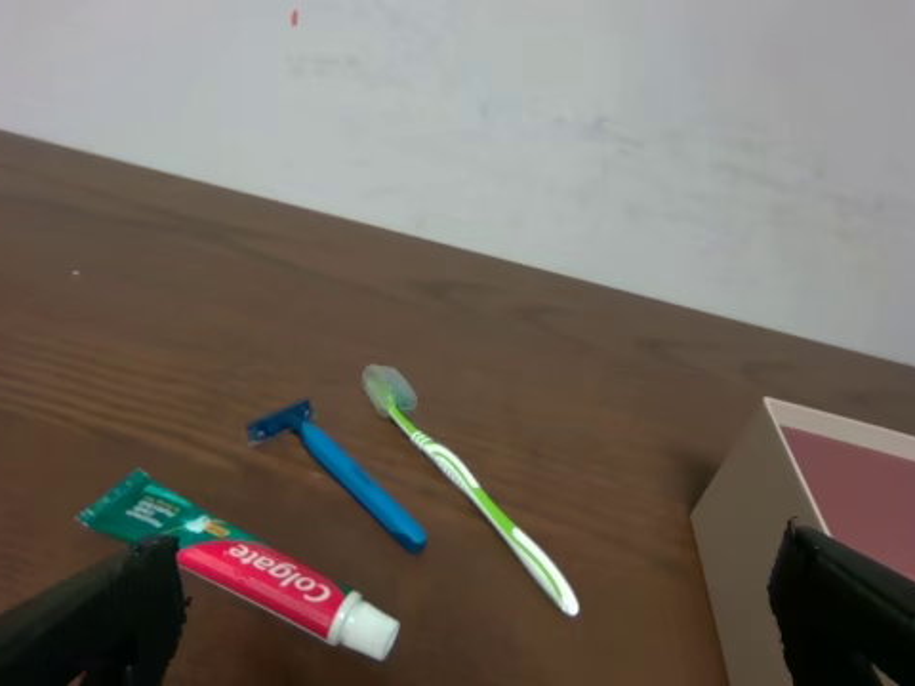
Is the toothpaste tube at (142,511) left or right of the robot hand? Horizontally, the toothpaste tube at (142,511) is offset from the gripper to the left.
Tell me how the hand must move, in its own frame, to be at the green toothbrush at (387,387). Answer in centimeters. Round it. In the end effector's own frame, reaching the green toothbrush at (387,387) takes a move of 5 cm to the left, 12 cm down and 26 cm forward.
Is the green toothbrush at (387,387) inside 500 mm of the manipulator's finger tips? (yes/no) Yes.
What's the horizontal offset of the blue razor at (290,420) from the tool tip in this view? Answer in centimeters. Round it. The lateral move that lines the hand up with the blue razor at (290,420) is 10 cm to the left.
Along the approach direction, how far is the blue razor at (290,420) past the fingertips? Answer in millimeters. In the gripper's forward direction, the gap from the tips to the blue razor at (290,420) measures 220 mm.
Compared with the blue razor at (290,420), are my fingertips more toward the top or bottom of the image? The fingertips are nearer the bottom of the image than the blue razor at (290,420).
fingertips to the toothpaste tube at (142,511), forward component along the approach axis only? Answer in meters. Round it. The gripper's remaining advance to be level with the toothpaste tube at (142,511) is 0.14 m.
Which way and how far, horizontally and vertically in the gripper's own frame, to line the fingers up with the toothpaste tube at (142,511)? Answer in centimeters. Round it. To center the toothpaste tube at (142,511) on the tool axis, the gripper moves 14 cm to the left and 11 cm down.
